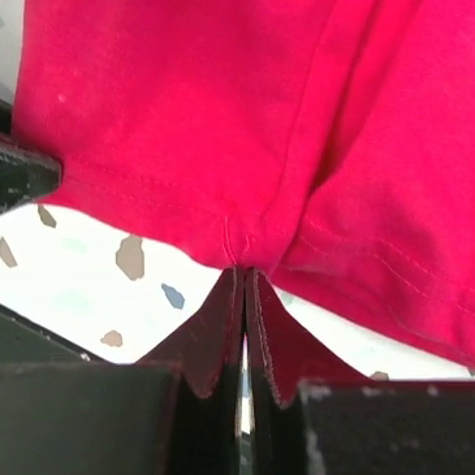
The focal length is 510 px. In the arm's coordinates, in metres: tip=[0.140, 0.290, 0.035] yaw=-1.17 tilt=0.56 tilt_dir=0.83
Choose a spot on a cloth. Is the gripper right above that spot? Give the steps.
Cloth: at (385, 104)
Spot straight below the gripper: (262, 250)
Error right in the image ≈ 0.035 m
Error up in the image ≈ 0.051 m
Image right, in the arm's axes = (cos(yaw), sin(yaw)) = (cos(-1.17), sin(-1.17)) = (0.390, -0.921)
Image up, in the arm's axes = (-sin(yaw), cos(yaw)) = (0.921, 0.390)
Move = error right * image right + error up * image up = 0.035 * (0.390, -0.921) + 0.051 * (0.921, 0.390) = (0.061, -0.012) m
Target = tip + move = (0.140, 0.290) + (0.061, -0.012) = (0.201, 0.278) m
Length of the move = sqrt(0.061^2 + (-0.012)^2) = 0.062 m
Lined up (within 0.02 m)? 0.062 >= 0.02, so no
